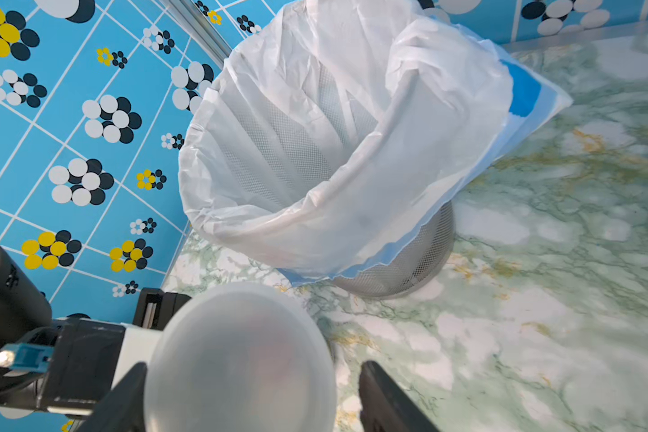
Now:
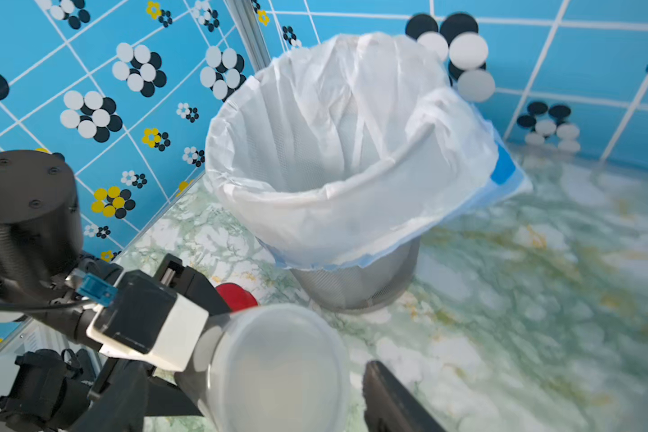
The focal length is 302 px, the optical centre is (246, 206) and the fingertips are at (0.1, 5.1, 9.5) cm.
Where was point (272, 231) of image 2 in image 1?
[273, 256]
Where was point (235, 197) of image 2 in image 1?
[217, 236]
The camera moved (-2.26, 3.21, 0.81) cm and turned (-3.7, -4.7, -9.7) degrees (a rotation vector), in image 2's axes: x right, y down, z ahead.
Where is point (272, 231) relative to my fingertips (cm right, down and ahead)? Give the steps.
Match in image 1: (273, 256)
Lens distortion: small, but non-square pixels can throw off triangulation
Estimated depth: about 24.3 cm
Right of the camera = (x - centre x) * depth / focal length = (272 - 246) * 24.3 / 302 = 2.1 cm
Down from the camera = (y - centre y) * depth / focal length = (231 - 206) * 24.3 / 302 = 2.0 cm
From the fingertips = (right, down, depth) - fingertips = (2.1, 2.0, 24.3) - (0.1, 5.1, 9.5) = (2.0, -3.1, 14.8) cm
Between the fingers? no
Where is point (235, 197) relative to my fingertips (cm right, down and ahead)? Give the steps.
Match in image 1: (217, 236)
Lens distortion: small, but non-square pixels can throw off triangulation
Estimated depth: about 25.3 cm
Right of the camera = (x - centre x) * depth / focal length = (235 - 246) * 25.3 / 302 = -0.9 cm
Down from the camera = (y - centre y) * depth / focal length = (197 - 206) * 25.3 / 302 = -0.8 cm
From the fingertips = (right, down, depth) - fingertips = (-0.9, -0.8, 25.3) - (0.1, 5.1, 9.5) = (-1.0, -5.9, 15.8) cm
Between the fingers? no
